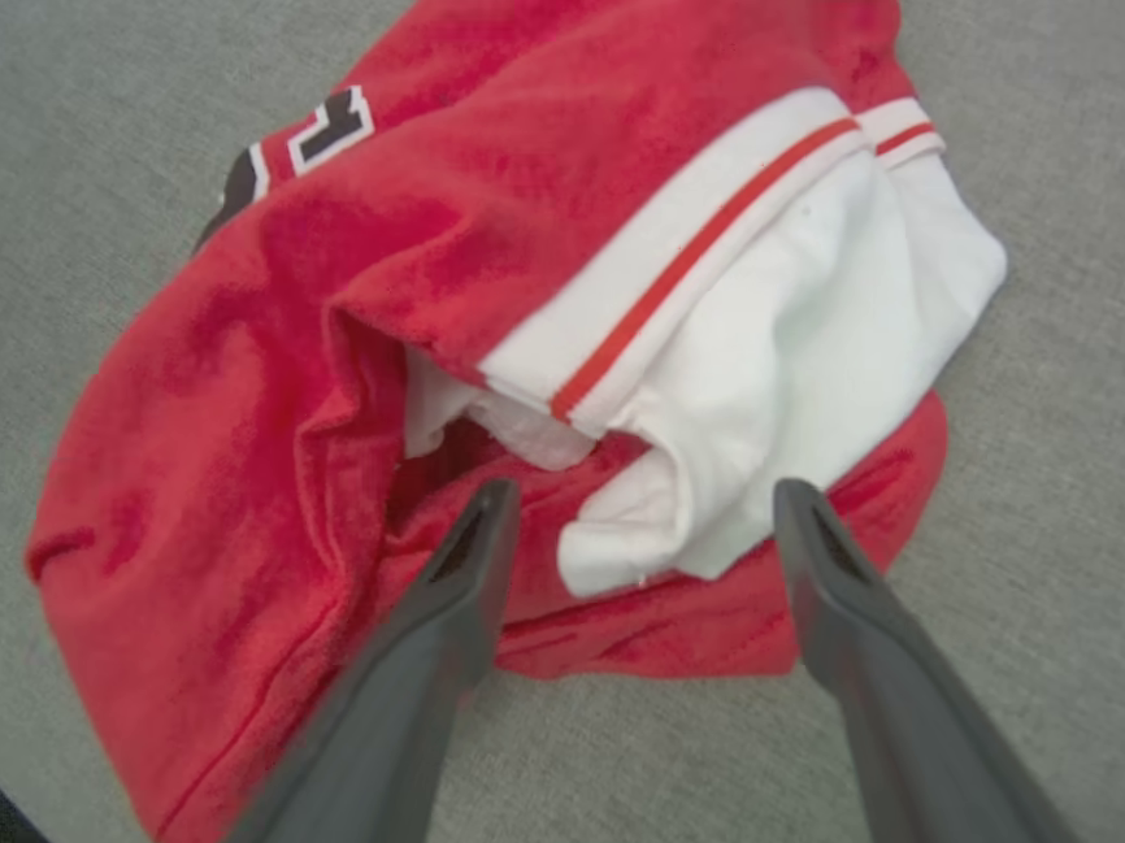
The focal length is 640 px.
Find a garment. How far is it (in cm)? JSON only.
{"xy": [589, 168], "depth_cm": 10.8}
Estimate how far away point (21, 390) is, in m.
0.179
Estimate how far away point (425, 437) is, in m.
0.117
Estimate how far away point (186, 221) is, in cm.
18.3
